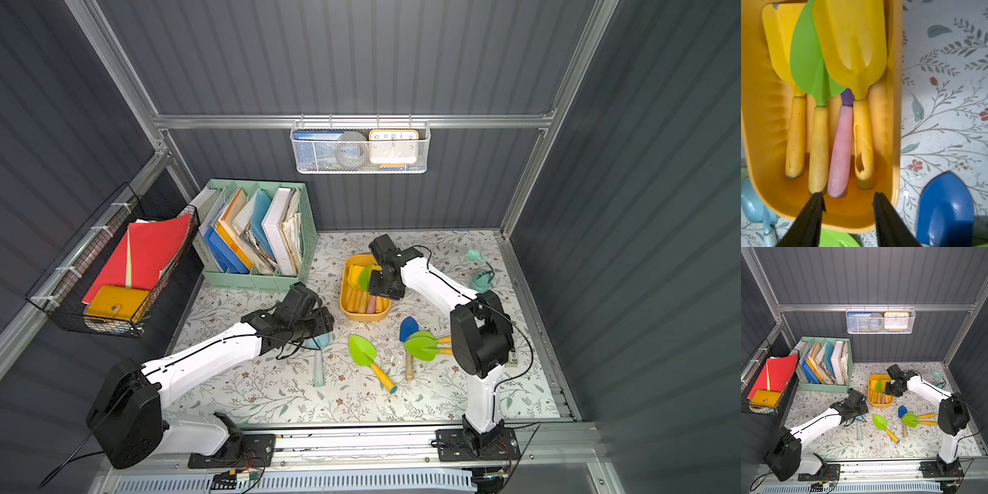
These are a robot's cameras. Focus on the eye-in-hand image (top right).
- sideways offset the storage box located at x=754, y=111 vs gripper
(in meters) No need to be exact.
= left by 0.12
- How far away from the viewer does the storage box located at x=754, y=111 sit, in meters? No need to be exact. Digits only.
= 0.17
